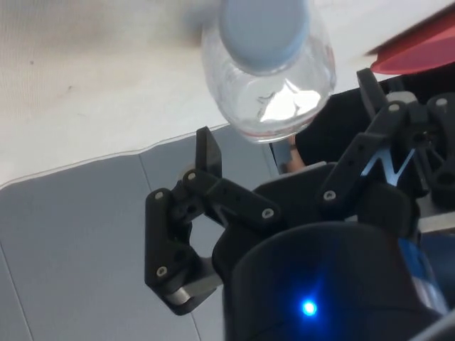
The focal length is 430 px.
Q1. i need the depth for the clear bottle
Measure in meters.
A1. The clear bottle sits about 0.155 m away.

